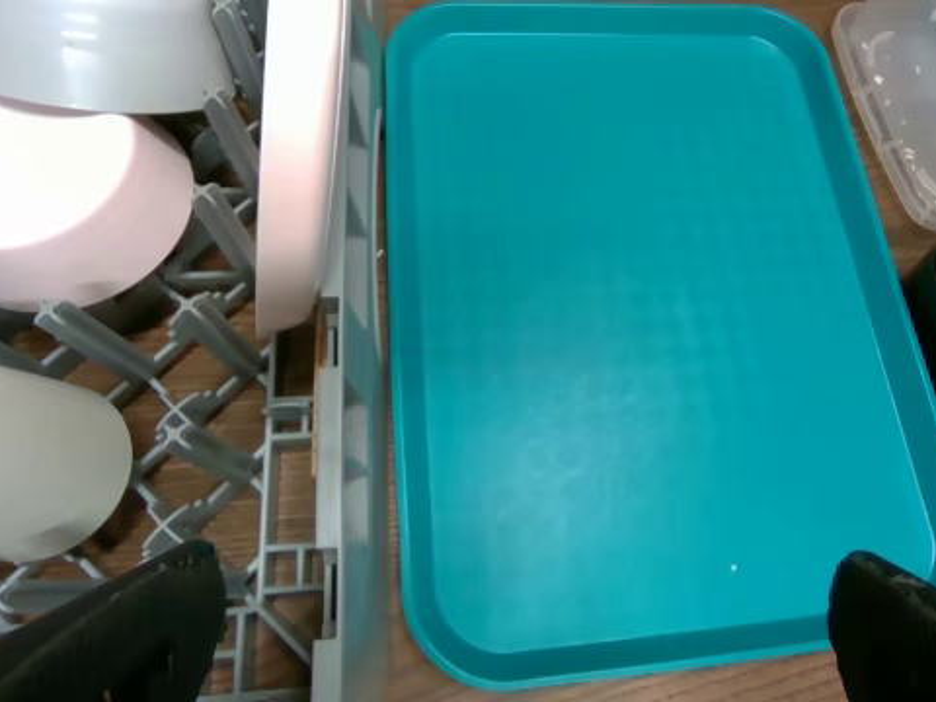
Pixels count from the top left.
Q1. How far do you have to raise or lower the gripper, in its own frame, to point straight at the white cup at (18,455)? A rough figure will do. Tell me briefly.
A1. The gripper should go 6 cm down.

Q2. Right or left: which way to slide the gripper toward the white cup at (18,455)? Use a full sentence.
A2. In this image, the white cup at (18,455) sits on the gripper's left.

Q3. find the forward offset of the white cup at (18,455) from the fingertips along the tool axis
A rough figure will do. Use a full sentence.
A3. To be level with the white cup at (18,455), the gripper must still advance 11 cm.

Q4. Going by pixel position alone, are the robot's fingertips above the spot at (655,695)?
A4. Yes.

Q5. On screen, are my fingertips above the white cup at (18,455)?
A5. No.

